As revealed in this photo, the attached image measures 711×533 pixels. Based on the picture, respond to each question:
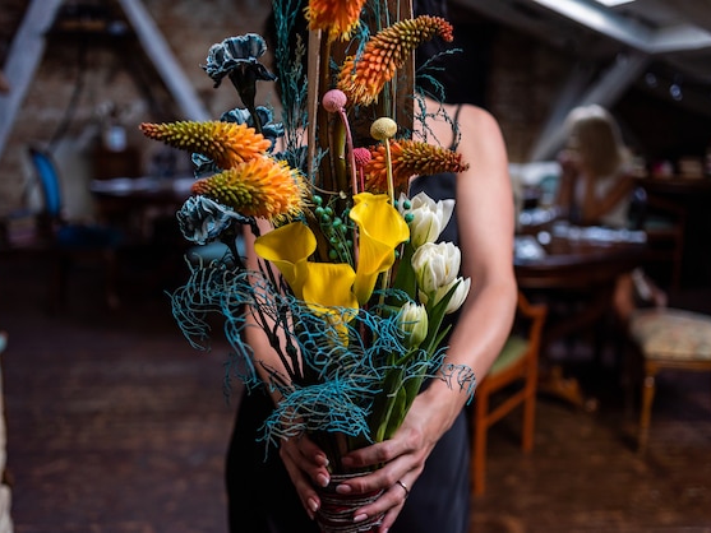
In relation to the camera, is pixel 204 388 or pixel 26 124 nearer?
pixel 204 388

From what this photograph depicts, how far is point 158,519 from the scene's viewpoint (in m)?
2.58

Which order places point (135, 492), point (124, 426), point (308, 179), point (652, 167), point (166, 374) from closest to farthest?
point (308, 179) < point (135, 492) < point (124, 426) < point (166, 374) < point (652, 167)

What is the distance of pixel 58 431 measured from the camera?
3234 millimetres

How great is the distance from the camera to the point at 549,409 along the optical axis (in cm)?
348

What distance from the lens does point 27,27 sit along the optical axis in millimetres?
6091

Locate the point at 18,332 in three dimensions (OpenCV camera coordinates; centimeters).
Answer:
(-223, 44, 458)

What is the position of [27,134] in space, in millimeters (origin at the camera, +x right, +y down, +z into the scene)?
(-3239, -1304, 6821)

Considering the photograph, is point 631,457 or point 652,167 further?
point 652,167

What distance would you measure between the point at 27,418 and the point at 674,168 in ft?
18.7

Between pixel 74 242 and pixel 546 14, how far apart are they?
427cm

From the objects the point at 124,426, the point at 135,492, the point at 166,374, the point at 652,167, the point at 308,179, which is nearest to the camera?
the point at 308,179

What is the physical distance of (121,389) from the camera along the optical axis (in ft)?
12.2

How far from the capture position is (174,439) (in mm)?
3168

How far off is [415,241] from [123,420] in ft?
9.68

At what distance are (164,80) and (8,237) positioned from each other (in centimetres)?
231

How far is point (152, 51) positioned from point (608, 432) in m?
5.27

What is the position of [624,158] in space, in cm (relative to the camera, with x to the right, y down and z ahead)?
(171, -68, 443)

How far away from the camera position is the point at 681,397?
3.61 meters

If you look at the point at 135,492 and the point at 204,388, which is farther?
the point at 204,388

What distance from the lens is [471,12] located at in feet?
23.3

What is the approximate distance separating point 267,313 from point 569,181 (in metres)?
4.21

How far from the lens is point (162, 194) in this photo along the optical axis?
4.93 m
